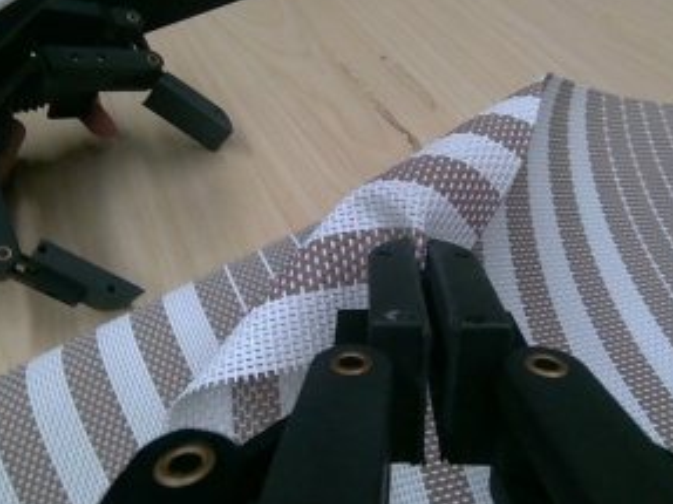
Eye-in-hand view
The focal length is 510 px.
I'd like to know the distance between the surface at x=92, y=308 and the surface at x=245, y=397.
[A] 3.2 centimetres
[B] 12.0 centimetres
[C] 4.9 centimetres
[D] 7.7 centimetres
B
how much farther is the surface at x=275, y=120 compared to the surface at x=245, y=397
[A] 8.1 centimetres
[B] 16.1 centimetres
B
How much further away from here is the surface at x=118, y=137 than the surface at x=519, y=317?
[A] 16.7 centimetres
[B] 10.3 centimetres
B
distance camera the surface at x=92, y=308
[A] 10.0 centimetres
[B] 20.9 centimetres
B
